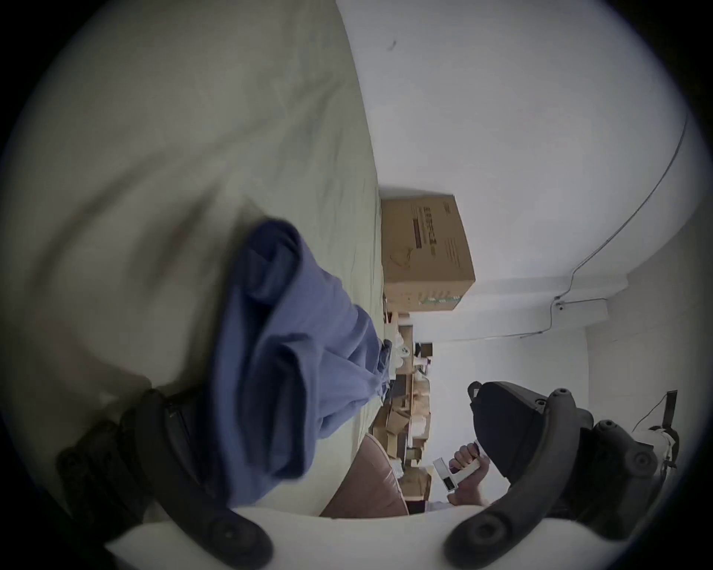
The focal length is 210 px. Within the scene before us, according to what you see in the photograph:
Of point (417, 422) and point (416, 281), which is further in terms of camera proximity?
point (417, 422)

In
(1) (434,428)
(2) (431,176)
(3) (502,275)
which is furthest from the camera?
(1) (434,428)

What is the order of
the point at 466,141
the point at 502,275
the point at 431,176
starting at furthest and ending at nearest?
the point at 502,275 → the point at 431,176 → the point at 466,141

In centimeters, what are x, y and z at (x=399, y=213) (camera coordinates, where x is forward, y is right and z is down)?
(122.0, 26.2, -44.5)

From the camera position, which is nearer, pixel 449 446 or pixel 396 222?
pixel 396 222

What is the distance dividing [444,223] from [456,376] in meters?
2.619

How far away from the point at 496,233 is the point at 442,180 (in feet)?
2.618

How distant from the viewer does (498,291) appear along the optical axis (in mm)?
2462

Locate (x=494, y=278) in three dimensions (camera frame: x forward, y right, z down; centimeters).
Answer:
(228.9, 172.6, -10.0)

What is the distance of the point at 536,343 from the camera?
8.843 feet

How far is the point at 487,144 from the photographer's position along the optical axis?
80.3cm

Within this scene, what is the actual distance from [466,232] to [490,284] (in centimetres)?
135.4

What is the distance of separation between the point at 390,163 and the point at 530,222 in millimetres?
1272

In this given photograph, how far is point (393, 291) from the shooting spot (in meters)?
1.146

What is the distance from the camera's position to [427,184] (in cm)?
113.9

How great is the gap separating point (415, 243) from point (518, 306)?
3047 millimetres

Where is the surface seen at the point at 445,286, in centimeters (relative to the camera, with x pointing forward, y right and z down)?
(105.7, 46.8, 0.3)

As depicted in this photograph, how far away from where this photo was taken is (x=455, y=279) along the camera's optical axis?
99.9 centimetres

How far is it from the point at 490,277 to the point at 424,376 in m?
1.567

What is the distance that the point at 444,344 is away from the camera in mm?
3023

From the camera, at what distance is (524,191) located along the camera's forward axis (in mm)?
1027

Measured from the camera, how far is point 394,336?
43.06 inches

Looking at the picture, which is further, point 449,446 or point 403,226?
point 449,446
